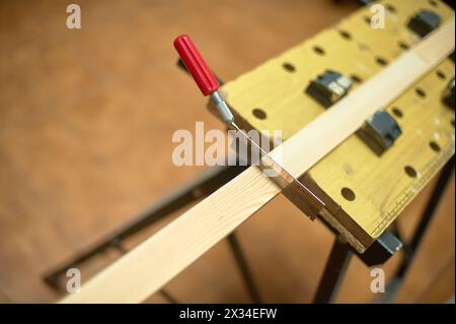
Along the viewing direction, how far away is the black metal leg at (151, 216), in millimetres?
It's 1483 mm away.

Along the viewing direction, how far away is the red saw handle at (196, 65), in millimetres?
It's 905 mm away.

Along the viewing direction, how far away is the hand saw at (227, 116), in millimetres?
It's 935 mm away.

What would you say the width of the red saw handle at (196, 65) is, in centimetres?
roughly 2.6 cm

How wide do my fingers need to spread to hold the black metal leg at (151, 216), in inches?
Probably around 1.2 in.

